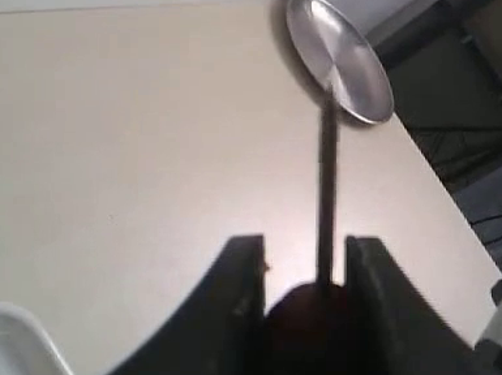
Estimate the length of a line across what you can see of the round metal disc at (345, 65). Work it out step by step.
Real span ≈ 20.1 cm
Opposite edges: (287, 2), (390, 114)
Span in pixels = √((390 − 287)² + (114 − 2)²) = 152 px
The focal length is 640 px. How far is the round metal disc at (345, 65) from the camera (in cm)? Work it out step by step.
Depth = focal length × real span ÷ span in pixels = 640 × 20.1 ÷ 152 = 84.6 cm
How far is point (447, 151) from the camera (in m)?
2.84
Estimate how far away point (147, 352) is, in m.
0.08
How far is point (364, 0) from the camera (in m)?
1.14
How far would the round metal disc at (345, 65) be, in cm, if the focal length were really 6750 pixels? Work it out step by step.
Depth = focal length × real span ÷ span in pixels = 6750 × 20.1 ÷ 152 = 892.6 cm
